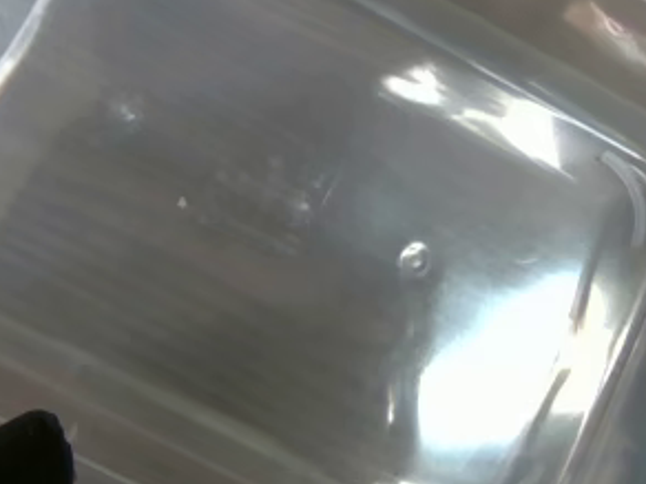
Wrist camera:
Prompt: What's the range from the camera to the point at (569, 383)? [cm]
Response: It's 27 cm away.

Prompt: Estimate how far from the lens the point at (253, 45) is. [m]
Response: About 0.28 m.

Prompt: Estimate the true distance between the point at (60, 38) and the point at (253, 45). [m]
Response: Roughly 0.07 m in a straight line.

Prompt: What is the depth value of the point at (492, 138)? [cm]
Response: Close to 28 cm.

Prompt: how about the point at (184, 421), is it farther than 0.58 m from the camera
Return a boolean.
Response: False

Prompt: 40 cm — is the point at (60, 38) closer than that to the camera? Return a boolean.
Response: True

